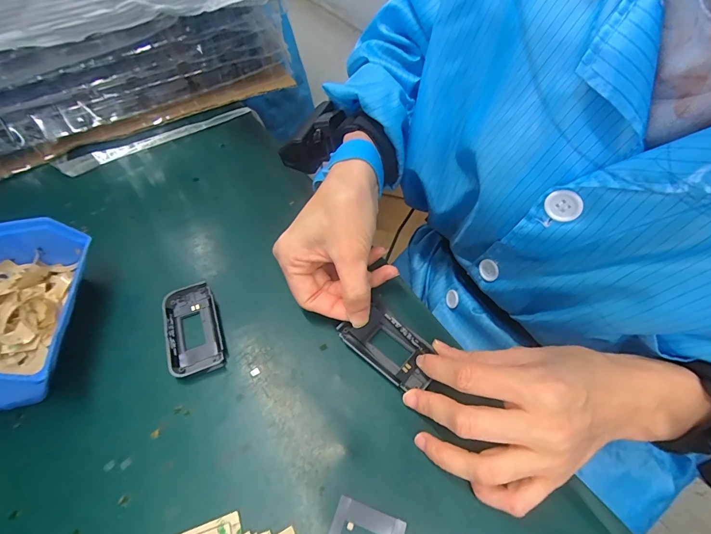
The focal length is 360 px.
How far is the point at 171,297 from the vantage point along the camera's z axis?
29.6cm

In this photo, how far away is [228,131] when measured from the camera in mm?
444

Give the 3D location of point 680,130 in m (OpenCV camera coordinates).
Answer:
(0.151, -0.063, 0.168)

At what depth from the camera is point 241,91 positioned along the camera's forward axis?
485mm

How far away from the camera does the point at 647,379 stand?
0.217 m

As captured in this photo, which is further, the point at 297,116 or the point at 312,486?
the point at 297,116

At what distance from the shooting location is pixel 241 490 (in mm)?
220

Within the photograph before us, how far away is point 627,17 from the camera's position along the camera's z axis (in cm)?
16.4

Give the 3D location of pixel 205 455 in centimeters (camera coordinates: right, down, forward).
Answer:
(-9.6, 12.0, 23.2)

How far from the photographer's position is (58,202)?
0.384 meters

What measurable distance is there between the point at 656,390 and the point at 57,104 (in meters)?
0.600

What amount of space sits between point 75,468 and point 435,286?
350 mm

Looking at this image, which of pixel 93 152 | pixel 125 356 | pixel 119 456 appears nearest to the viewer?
pixel 119 456

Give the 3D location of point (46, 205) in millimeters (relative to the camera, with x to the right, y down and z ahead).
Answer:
(-322, -65, 380)

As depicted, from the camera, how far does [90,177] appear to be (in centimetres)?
40.0

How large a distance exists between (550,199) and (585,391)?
109 millimetres

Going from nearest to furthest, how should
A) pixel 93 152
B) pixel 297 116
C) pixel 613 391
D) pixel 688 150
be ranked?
pixel 688 150, pixel 613 391, pixel 93 152, pixel 297 116

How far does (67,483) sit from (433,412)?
0.232 meters

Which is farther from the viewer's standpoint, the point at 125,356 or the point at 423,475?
the point at 125,356

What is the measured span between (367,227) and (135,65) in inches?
14.21

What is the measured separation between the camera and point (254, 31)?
0.453 metres

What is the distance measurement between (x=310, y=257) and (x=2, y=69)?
1.191ft

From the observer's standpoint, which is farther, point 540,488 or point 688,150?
point 540,488
